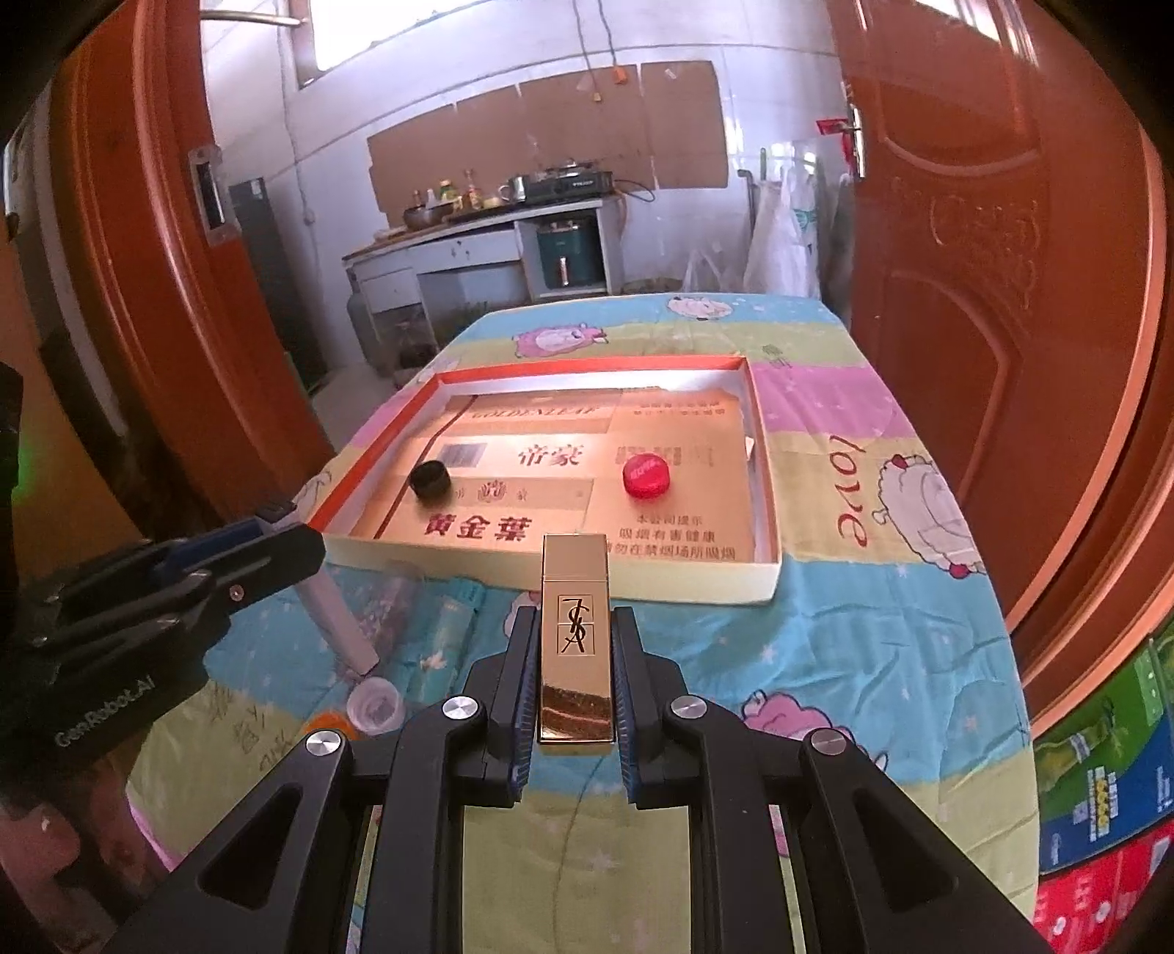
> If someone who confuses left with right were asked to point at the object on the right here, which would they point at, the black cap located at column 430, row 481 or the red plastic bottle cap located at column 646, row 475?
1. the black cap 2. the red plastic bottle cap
1
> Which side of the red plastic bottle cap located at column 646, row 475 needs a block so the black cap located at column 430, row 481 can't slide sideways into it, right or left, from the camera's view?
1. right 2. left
2
